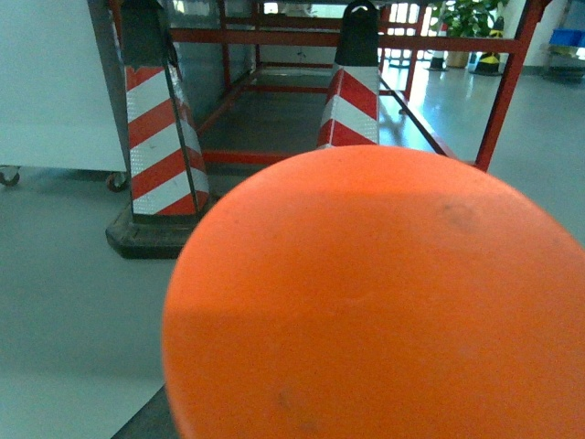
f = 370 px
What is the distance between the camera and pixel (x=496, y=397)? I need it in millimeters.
The camera is 64 millimeters from pixel (x=496, y=397).
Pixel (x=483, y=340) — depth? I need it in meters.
I'd estimate 0.069 meters.
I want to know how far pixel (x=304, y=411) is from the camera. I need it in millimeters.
Looks like 65 millimeters.
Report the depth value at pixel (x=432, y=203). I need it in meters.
0.090 meters from the camera.
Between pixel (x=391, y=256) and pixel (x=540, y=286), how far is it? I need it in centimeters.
Close to 3.1 centimeters.
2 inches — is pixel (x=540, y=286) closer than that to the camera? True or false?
False.
